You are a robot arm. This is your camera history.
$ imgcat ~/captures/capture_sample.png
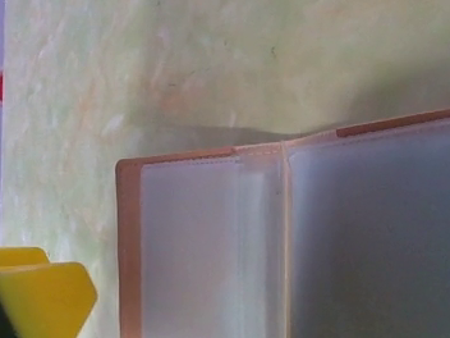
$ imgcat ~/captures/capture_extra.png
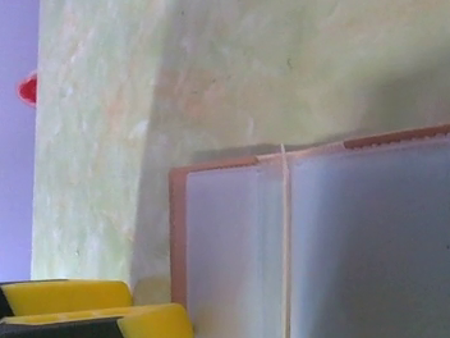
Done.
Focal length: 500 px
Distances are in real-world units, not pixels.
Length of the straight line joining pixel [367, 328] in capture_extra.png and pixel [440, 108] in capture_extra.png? 55mm
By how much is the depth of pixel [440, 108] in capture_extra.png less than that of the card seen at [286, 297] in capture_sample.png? 27mm
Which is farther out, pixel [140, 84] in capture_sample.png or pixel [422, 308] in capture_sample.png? Pixel [140, 84] in capture_sample.png
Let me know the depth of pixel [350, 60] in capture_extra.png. 137mm
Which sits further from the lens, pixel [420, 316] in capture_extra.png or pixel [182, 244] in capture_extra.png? Pixel [182, 244] in capture_extra.png
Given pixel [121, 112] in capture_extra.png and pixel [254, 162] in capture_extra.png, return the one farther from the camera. Pixel [121, 112] in capture_extra.png
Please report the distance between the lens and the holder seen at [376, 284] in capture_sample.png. 111mm
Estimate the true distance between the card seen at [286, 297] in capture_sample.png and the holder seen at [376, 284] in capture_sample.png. 33mm
